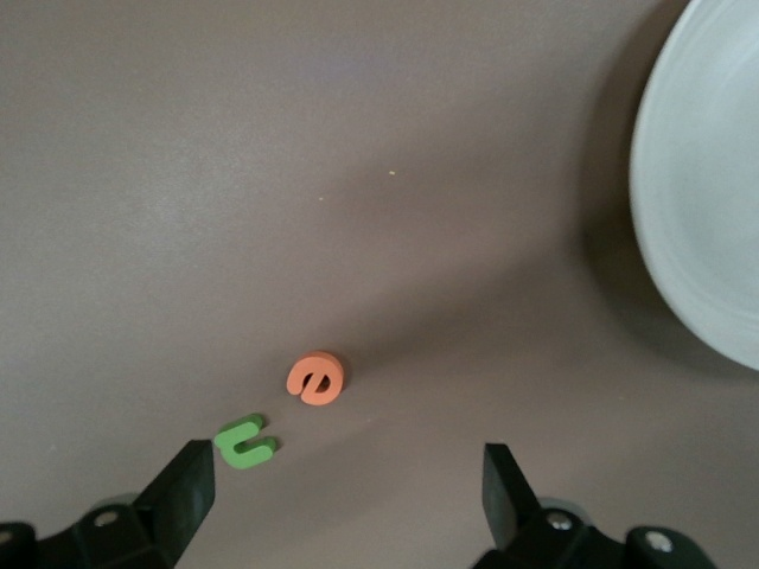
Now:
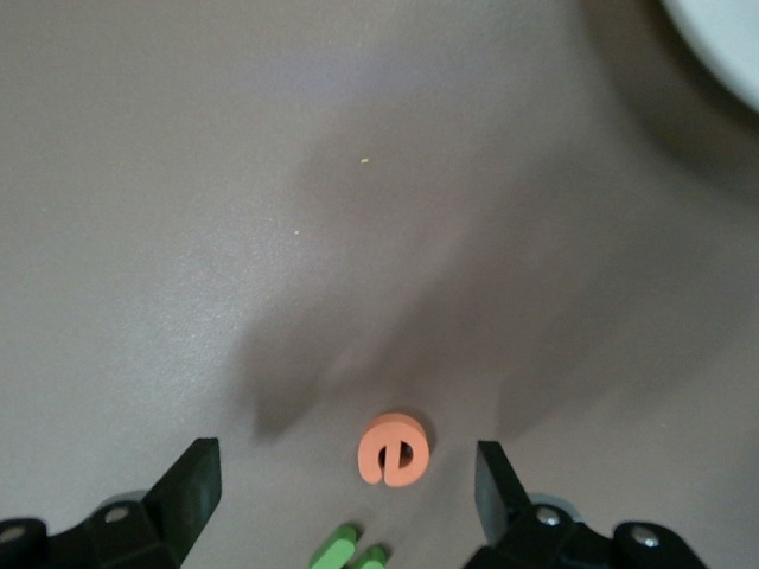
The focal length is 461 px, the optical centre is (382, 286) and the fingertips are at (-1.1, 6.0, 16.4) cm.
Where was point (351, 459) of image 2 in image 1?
[284, 371]
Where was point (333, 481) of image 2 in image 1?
[263, 381]
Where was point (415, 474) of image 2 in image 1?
[325, 400]
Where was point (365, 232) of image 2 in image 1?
[372, 225]
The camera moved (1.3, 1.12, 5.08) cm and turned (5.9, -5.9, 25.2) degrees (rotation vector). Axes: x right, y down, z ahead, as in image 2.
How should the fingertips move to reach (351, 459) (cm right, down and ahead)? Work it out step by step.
Same point in image 1: (284, 371)
Lens distortion: small
Without the rotation = (284, 371) rotated by (-5.9, 5.9, -25.2) degrees = (386, 443)
Disparity in x = 386 - 351 = 35 px
Pixels from centre = 386 - 382 = 4 px
Depth = (focal length * move right - pixels from centre * move ahead) / disparity = (461 * 1.3 - 4 * 5.08) / 35 = (599.3 - 20.32) / 35 = 578.98 / 35 = 16.5 cm
Right of the camera = (x - centre x) * depth / focal length = (351 - 382) * 16.5 / 461 = -1.1 cm
Down from the camera = (y - centre y) * depth / focal length = (459 - 286) * 16.5 / 461 = 6.2 cm
Offset = (right, down, depth) - fingertips = (-1.1, 6.2, 16.5) - (-1.1, 6.0, 16.4) = (0.0, 0.2, 0.1) cm
If I closed now, would that point be between the fingertips? yes
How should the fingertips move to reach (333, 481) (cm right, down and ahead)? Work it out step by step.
Same point in image 1: (263, 381)
Lens distortion: small
Without the rotation = (263, 381) rotated by (-5.9, 5.9, -25.2) degrees = (371, 461)
Disparity in x = 371 - 333 = 38 px
Pixels from centre = 371 - 382 = -11 px
Depth = (focal length * move right - pixels from centre * move ahead) / disparity = (461 * 1.3 - (-11) * 5.08) / 38 = (599.3 - (-55.88)) / 38 = 655.18 / 38 = 17.2 cm
Right of the camera = (x - centre x) * depth / focal length = (333 - 382) * 17.2 / 461 = -1.8 cm
Down from the camera = (y - centre y) * depth / focal length = (481 - 286) * 17.2 / 461 = 7.3 cm
Offset = (right, down, depth) - fingertips = (-1.8, 7.3, 17.2) - (-1.1, 6.0, 16.4) = (-0.7, 1.3, 0.8) cm
If I closed now, would that point be between the fingertips? maybe
